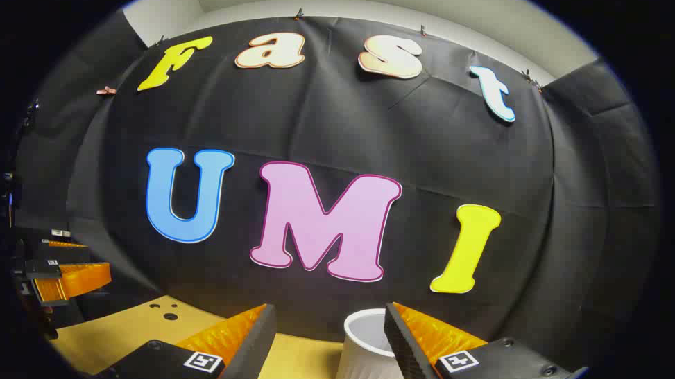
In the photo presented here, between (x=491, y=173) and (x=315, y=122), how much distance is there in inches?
20.05

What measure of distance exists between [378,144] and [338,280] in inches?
15.72

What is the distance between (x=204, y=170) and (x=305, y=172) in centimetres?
26.9

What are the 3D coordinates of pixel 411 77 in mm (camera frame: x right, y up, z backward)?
(219, 380, -550)

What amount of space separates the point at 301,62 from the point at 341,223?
530 mm

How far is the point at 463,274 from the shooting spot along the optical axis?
20.17 inches

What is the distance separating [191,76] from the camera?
51.9 centimetres

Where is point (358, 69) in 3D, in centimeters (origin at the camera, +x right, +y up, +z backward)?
(6.3, 39.7, -55.5)

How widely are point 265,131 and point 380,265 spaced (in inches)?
19.02

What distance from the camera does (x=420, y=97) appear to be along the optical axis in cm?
54.0

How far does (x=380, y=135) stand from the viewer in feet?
1.715

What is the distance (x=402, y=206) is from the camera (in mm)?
518

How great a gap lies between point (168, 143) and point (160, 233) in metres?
0.319

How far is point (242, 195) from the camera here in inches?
20.38

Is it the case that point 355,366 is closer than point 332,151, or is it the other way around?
point 355,366

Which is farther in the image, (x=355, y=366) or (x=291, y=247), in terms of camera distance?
(x=291, y=247)

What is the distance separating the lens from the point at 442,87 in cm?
54.2

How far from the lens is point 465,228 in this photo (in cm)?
51.2

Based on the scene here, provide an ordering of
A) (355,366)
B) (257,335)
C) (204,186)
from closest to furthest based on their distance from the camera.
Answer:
(257,335) → (355,366) → (204,186)

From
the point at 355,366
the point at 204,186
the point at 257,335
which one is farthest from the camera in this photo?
the point at 204,186

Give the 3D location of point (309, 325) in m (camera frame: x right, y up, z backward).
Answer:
(-0.079, -0.453, -0.537)

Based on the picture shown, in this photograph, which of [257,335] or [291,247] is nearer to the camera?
[257,335]

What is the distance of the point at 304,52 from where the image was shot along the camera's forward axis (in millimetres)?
555
